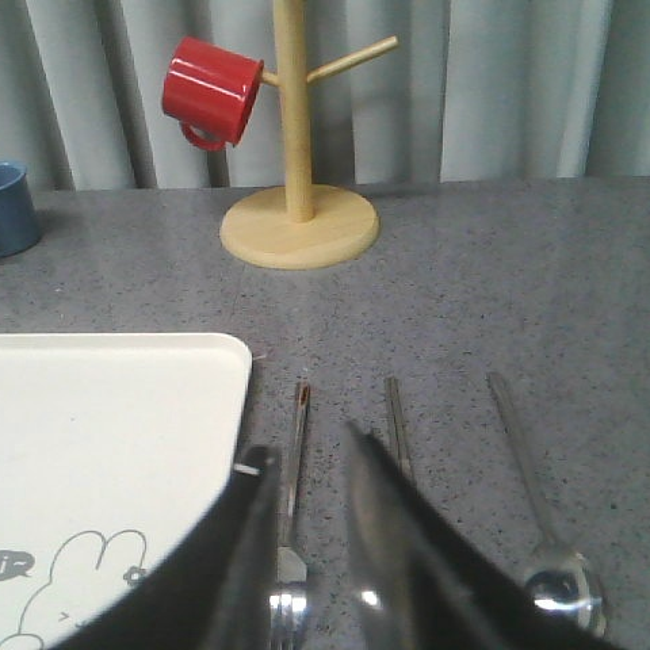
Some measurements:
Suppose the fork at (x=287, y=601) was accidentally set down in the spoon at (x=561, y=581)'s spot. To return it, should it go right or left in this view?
left

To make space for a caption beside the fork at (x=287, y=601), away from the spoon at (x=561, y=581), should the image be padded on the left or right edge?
left

